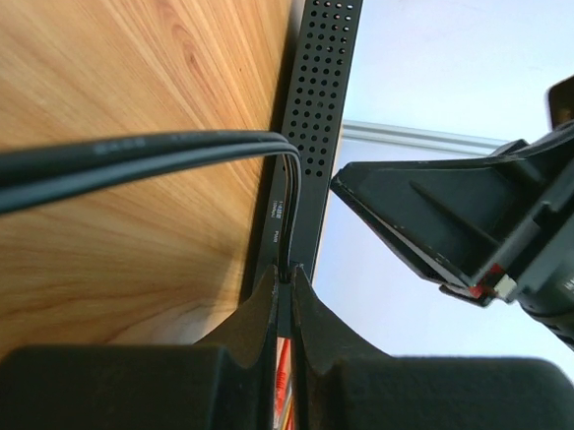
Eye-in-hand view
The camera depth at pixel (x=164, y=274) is 9.6 cm.
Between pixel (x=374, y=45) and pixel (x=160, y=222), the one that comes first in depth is pixel (x=160, y=222).
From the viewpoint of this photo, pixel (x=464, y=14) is 53.1 cm away.
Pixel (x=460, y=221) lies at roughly 17.5 cm from the camera.
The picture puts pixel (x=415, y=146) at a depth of 75.3 cm.
